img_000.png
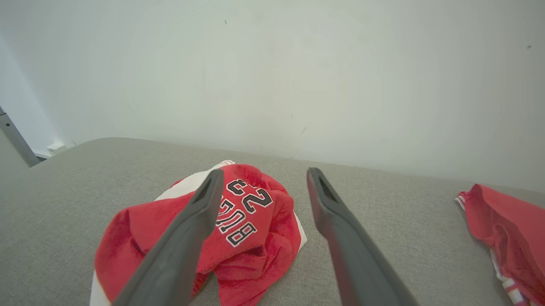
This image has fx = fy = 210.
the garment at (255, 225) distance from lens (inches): 6.3
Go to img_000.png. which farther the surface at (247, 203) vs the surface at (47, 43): surface at (47, 43)
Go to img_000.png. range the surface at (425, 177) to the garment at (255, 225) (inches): 13.2
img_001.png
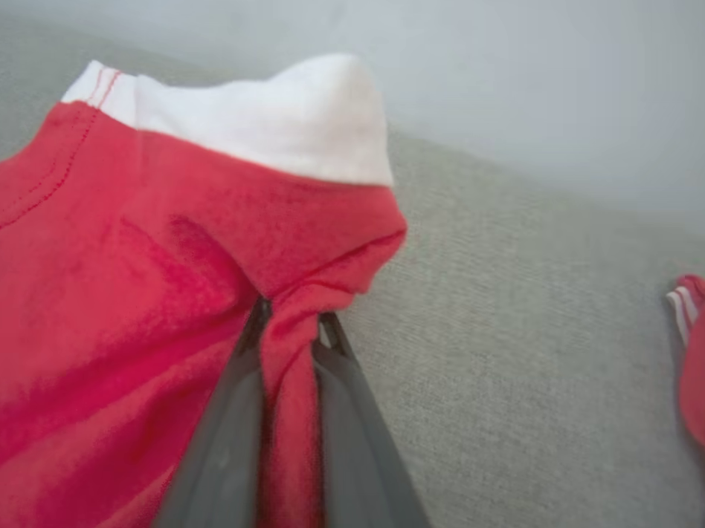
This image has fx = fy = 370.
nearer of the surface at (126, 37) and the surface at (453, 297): surface at (453, 297)
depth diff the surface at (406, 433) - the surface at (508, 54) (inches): -7.2
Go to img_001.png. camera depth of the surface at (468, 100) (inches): 13.8
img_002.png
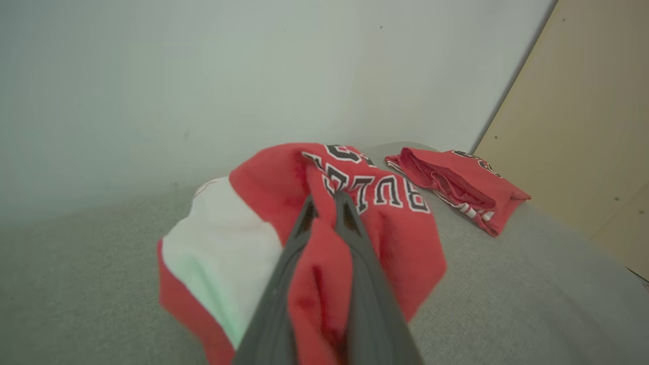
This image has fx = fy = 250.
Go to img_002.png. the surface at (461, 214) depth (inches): 13.2
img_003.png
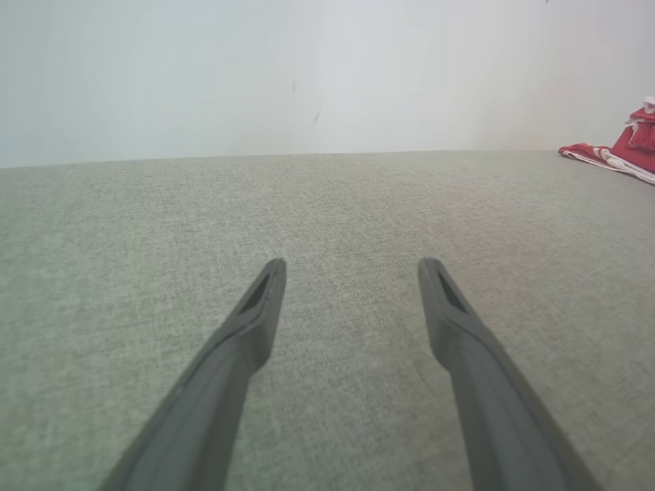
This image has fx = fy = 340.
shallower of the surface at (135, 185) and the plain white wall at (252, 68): surface at (135, 185)
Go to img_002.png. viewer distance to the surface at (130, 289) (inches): 6.4
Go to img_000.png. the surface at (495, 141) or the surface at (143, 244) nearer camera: surface at (143, 244)
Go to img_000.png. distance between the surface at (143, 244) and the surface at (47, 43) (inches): 37.0
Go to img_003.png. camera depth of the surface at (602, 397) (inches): 3.9
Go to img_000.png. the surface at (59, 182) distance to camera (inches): 13.8
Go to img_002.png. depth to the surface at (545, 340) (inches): 8.2
